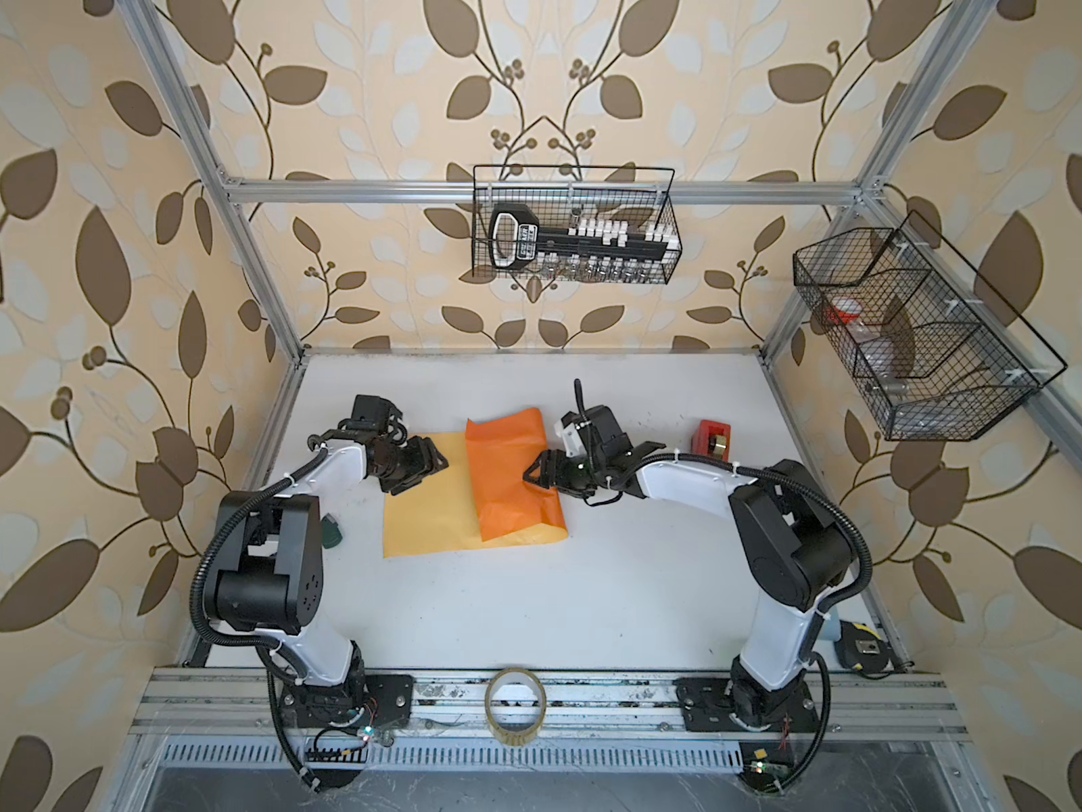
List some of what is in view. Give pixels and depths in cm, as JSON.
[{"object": "red tape dispenser", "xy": [711, 439], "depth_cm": 97.9}]
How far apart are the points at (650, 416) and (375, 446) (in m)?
0.65
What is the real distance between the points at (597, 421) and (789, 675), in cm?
40.0
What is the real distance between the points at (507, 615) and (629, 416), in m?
0.50
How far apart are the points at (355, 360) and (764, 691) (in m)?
1.03
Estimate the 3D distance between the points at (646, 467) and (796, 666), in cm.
29.8
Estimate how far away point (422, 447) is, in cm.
84.5
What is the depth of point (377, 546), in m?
0.92
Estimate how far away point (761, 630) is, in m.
0.60
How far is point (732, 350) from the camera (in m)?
1.25
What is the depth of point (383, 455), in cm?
74.6
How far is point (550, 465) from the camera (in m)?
0.85
